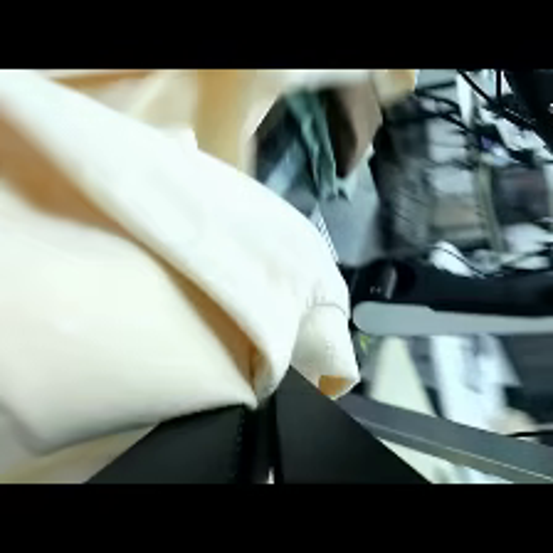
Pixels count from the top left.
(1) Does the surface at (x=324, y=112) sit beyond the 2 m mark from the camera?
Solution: no
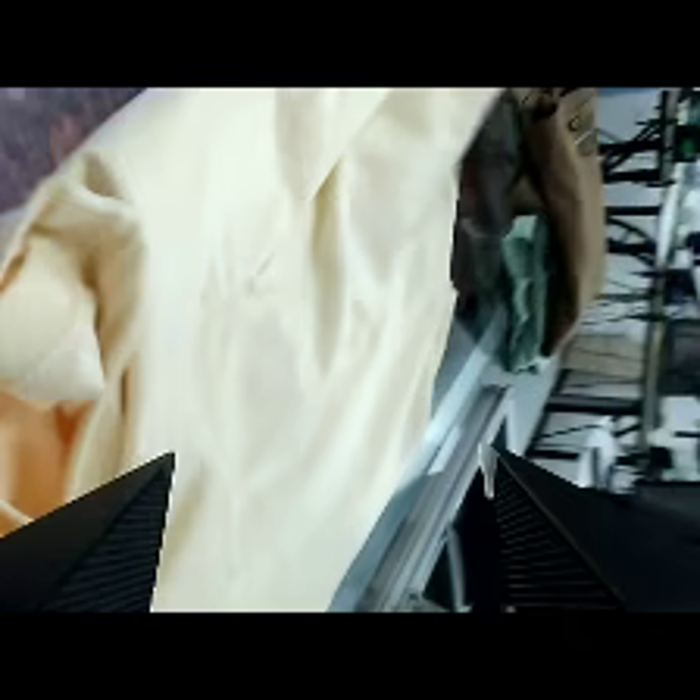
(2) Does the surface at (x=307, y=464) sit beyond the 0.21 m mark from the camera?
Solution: yes
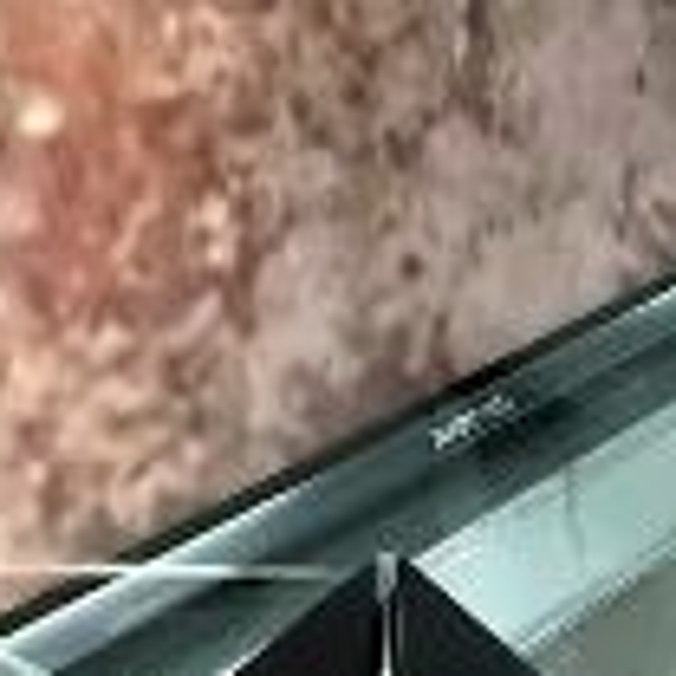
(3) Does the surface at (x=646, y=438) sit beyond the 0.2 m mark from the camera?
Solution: yes
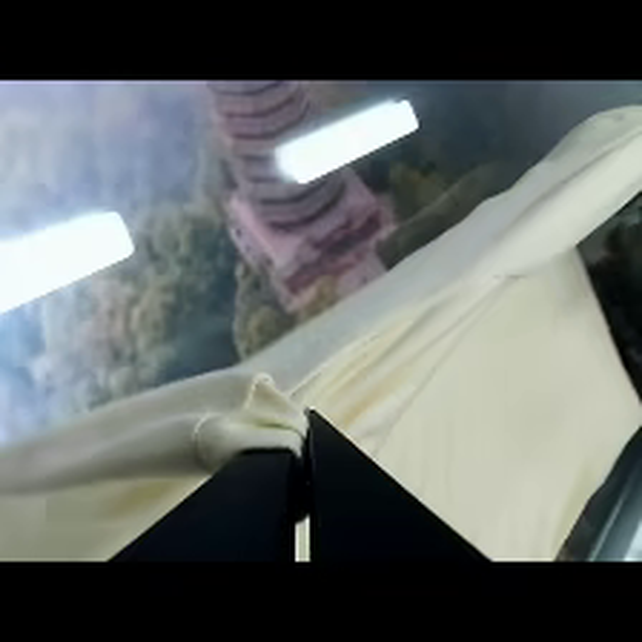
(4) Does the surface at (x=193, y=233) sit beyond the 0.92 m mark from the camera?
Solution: no
